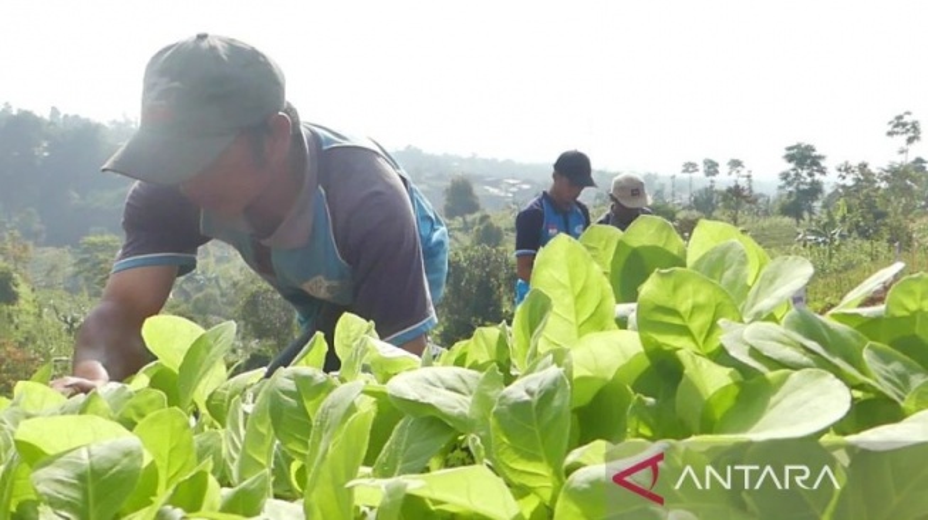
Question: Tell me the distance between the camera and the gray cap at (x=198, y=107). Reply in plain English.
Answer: The camera depth at the gray cap at (x=198, y=107) is 1.89 m.

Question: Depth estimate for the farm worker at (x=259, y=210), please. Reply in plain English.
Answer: The farm worker at (x=259, y=210) sits 1.95 m from the camera.

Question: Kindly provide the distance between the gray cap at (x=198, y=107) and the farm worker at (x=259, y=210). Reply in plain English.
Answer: The distance of the gray cap at (x=198, y=107) from the farm worker at (x=259, y=210) is about 0.18 m.

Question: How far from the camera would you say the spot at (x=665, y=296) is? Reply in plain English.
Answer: Measured from the camera, the spot at (x=665, y=296) is 1.02 m away.

